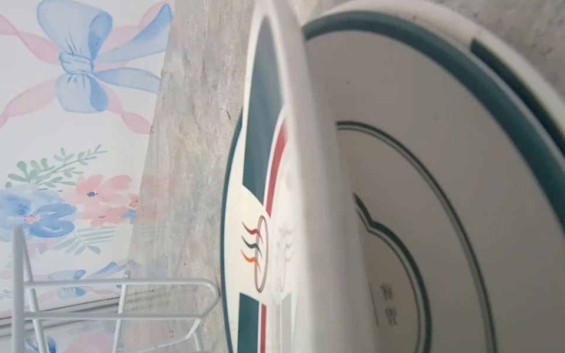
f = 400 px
Is the spot at (231, 246) less than 13 cm from the camera? Return JSON.
Answer:
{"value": false}
Distance of the spot at (47, 270) from the lens, in centimetres? Return JSON.
Answer:
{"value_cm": 78.5}
How far off is the spot at (268, 312) from the spot at (231, 246), in centimetres? Return JSON.
Answer:
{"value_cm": 4.3}
I'd like the distance from the camera to the spot at (225, 285). [centimetres] Return JSON.
Answer:
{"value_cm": 20.4}
Please tell me the depth of the spot at (14, 133) as seen from the camera. [centimetres] Return JSON.
Answer:
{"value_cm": 50.5}
what is distance between the spot at (165, 200) and the spot at (225, 285)
[centimetres] Return JSON.
Answer:
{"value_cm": 26.3}
What's the camera depth reading for the spot at (165, 200), in centimetres? Return JSON.
Answer:
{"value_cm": 44.7}
